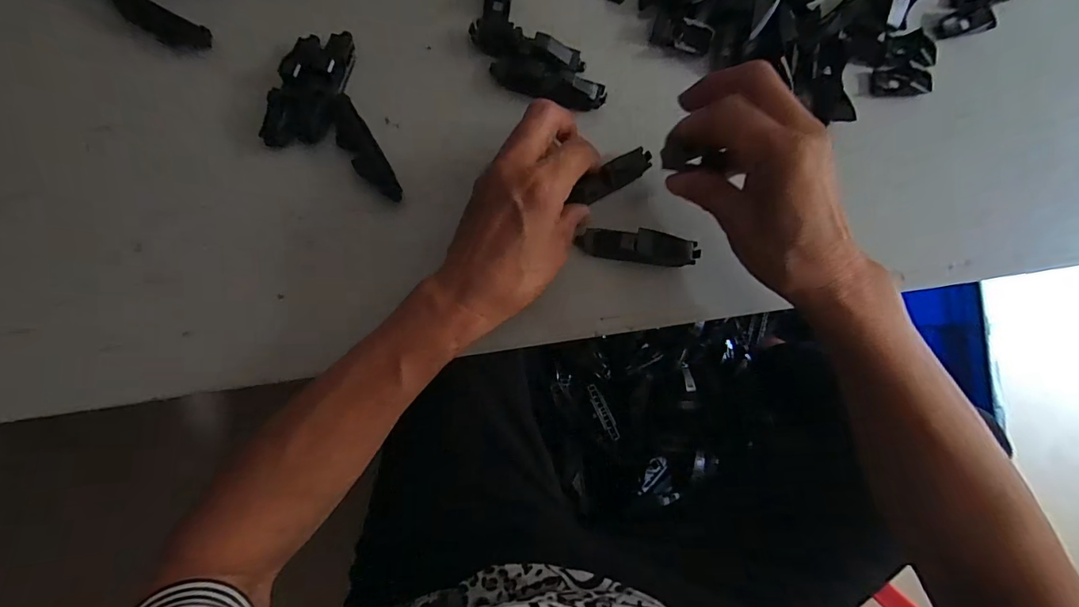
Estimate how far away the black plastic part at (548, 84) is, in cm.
32.0
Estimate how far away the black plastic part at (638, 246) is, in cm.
31.3
